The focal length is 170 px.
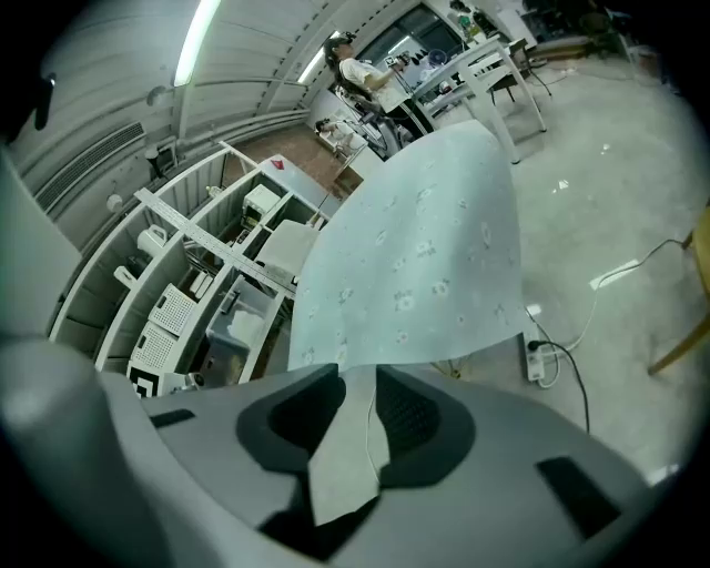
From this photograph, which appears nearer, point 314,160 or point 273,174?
point 273,174

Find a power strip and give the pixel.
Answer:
(539, 357)

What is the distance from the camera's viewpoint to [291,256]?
1.151 metres

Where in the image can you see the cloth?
(344, 466)

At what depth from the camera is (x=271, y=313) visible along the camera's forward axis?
1.057m

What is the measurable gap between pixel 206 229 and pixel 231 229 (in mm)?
505

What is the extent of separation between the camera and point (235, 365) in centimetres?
83.3

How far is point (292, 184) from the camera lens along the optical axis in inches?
64.04

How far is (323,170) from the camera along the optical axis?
3.200m

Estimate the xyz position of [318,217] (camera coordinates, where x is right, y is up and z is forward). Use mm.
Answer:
(-399, 679, 1696)

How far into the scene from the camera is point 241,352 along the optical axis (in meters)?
0.892

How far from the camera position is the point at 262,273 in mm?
1109

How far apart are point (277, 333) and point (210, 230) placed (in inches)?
47.74

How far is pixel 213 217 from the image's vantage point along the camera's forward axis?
1.133 m

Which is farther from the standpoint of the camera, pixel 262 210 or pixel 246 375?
pixel 262 210

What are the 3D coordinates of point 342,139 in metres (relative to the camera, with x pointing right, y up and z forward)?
(-0.230, 2.321, 2.231)

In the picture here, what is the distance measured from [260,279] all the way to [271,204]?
76.2 centimetres

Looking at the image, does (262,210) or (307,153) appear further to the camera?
(307,153)

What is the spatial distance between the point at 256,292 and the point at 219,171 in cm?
153.3
